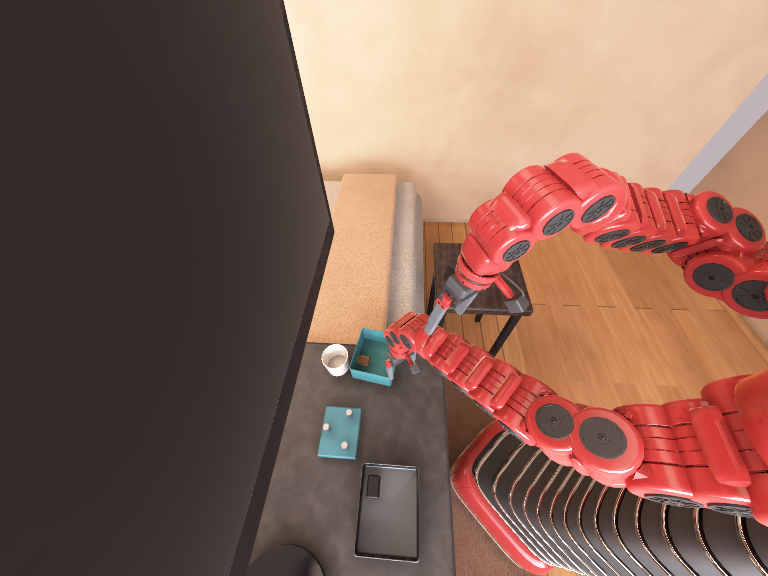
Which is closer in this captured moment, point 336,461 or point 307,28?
point 336,461

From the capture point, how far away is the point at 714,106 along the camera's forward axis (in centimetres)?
189.9

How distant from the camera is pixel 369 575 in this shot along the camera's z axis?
2.571ft

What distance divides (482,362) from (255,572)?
2.786 ft

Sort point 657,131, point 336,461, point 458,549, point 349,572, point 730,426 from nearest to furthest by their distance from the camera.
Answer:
point 730,426 → point 349,572 → point 336,461 → point 458,549 → point 657,131

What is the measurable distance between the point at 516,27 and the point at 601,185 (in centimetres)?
199.2

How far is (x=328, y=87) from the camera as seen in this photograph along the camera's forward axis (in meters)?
1.967

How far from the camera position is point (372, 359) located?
1162 mm

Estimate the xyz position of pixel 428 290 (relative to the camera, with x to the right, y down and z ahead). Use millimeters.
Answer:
(362, 20, 2315)

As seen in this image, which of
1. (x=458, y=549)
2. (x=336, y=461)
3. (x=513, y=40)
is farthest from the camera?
(x=513, y=40)

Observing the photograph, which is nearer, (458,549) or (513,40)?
(458,549)

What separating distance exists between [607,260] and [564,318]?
814mm

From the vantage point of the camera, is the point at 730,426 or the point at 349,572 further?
the point at 349,572

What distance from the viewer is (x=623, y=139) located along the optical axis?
2101 mm

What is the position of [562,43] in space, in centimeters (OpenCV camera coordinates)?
(106.7, -146.2, 170.1)

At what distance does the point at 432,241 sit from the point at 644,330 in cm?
171.1

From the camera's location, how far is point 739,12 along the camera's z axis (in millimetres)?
1550

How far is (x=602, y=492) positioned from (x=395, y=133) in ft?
7.520

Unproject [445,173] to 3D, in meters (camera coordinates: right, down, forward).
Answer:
(0.521, -0.970, 2.410)

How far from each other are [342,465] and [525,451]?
2.800ft

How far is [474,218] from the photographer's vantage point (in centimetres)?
40.1

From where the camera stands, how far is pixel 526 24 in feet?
5.401

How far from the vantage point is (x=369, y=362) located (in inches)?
45.25
